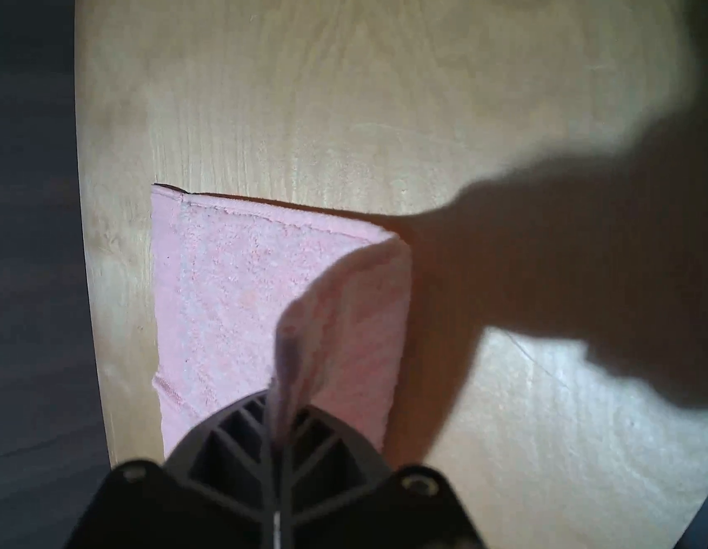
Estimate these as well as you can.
Tell me the distance between the camera and the spot at pixel column 221, row 264.
0.249m
What's the 3D distance the spot at pixel column 176, row 38 to the spot at pixel column 63, row 116?
0.796m
Estimate the distance from the camera to the spot at pixel column 176, row 38.
0.253m
Check whether the distance from the camera to the spot at pixel column 422, row 323 is below 0.09m.
no
Which of the two, the spot at pixel column 487, row 105 or the spot at pixel column 629, row 193, is further from the camera?
the spot at pixel column 487, row 105
What distance separates the spot at pixel column 63, row 116 from the camera?
0.797m
From the camera's point of view, is the spot at pixel column 606, row 397 more than 0.054m away?
yes
